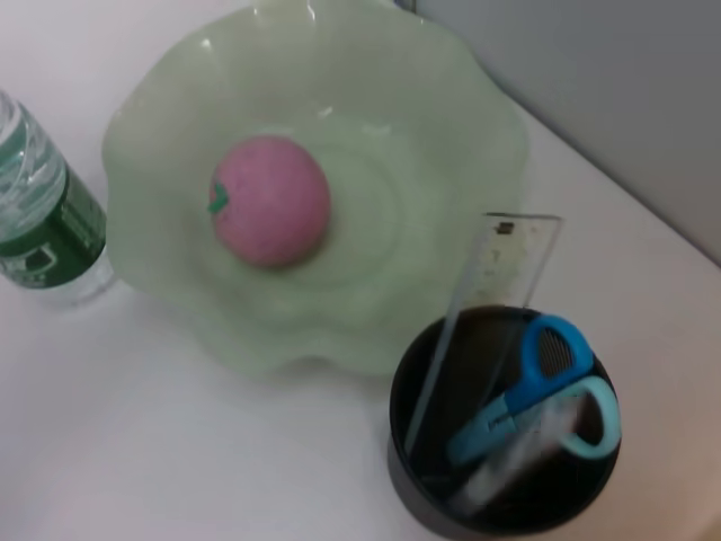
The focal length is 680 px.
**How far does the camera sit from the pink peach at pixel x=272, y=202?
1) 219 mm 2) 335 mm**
2

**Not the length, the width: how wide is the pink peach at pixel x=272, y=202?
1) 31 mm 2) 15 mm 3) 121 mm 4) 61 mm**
4

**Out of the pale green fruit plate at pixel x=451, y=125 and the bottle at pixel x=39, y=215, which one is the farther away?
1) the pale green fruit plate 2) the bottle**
1

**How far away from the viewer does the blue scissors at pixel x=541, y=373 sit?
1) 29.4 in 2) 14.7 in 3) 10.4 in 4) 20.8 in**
3

